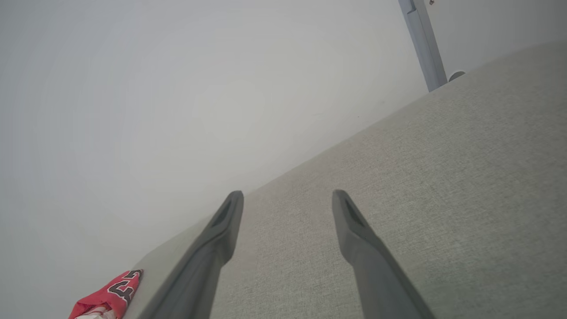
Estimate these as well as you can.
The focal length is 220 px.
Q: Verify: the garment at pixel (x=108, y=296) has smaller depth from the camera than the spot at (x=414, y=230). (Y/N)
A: N
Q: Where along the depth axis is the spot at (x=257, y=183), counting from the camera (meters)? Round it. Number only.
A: 0.66
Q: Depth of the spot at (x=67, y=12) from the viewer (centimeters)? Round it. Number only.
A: 43
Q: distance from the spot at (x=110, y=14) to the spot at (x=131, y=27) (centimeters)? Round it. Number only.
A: 4
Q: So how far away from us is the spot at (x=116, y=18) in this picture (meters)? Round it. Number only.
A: 0.44
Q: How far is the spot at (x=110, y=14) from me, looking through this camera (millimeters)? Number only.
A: 434
